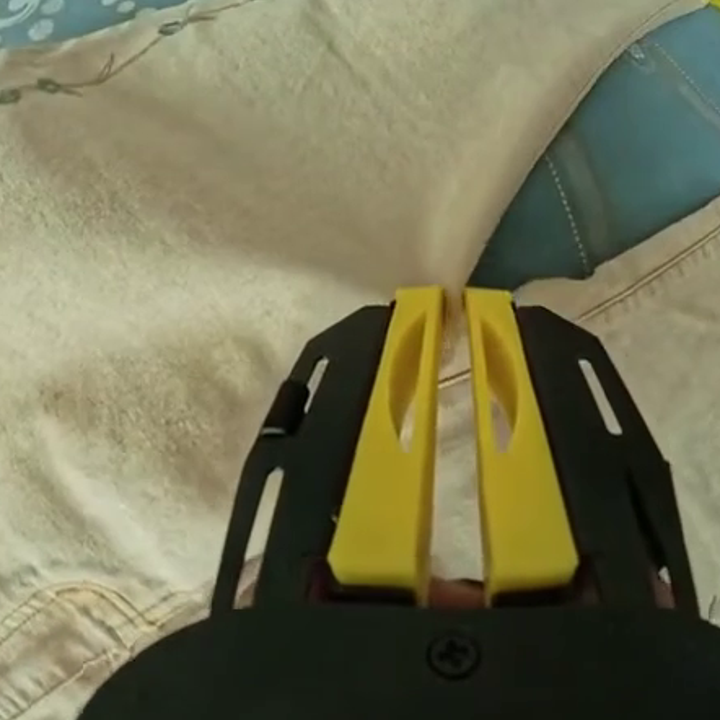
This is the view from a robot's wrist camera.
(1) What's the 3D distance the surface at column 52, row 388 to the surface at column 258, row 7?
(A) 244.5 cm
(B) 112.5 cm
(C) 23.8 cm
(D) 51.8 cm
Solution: C
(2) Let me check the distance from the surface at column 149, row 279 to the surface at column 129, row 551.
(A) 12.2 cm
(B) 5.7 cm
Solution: A
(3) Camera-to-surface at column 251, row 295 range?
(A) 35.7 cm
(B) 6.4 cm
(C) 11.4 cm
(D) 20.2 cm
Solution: D
